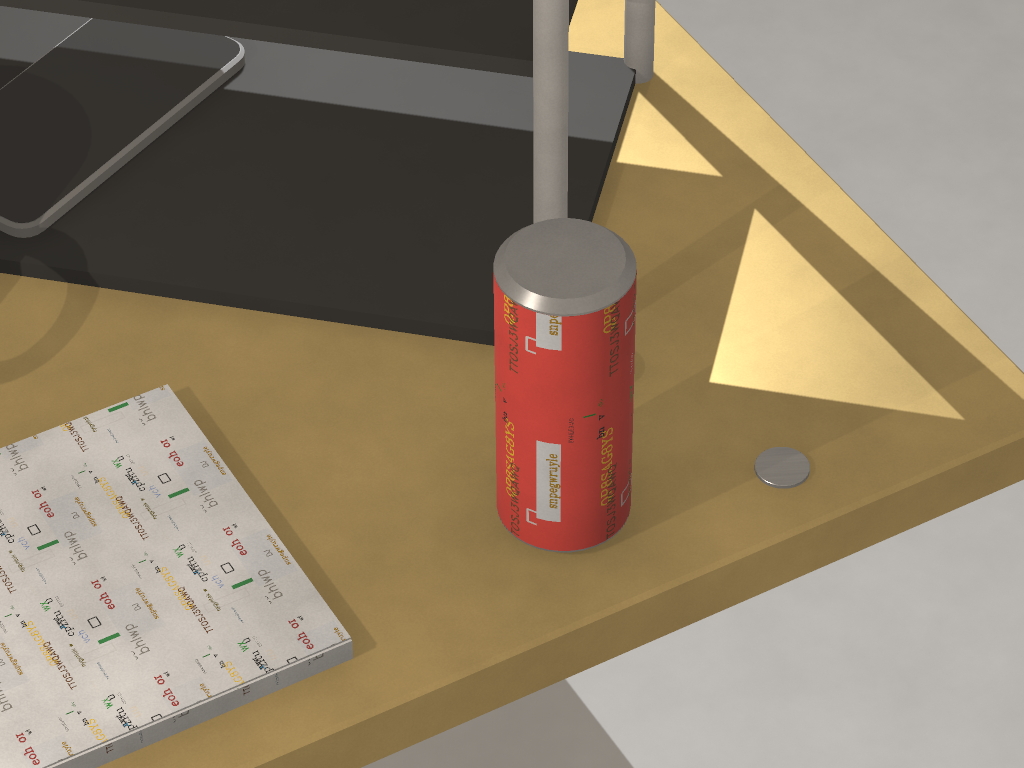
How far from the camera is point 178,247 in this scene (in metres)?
1.447

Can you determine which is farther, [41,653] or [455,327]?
[455,327]

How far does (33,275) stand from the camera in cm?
144.5

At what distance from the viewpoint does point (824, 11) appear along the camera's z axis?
106.83 inches

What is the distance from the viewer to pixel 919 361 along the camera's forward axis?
1.404 meters

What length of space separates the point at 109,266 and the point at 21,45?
0.529ft

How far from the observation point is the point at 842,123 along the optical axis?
261.2 cm

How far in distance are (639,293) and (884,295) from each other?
104 millimetres

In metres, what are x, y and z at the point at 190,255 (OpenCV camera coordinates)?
(-0.137, -0.055, 1.443)

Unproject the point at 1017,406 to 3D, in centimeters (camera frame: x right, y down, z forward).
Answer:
(20.7, 0.9, 138.5)

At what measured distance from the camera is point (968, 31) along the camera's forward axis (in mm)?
2694

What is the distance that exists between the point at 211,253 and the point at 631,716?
0.810 m

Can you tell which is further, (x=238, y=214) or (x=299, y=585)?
(x=238, y=214)

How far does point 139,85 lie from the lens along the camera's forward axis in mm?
1514

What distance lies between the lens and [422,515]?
4.404 ft

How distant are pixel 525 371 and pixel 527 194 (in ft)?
0.735

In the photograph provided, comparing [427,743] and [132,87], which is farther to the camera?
[427,743]
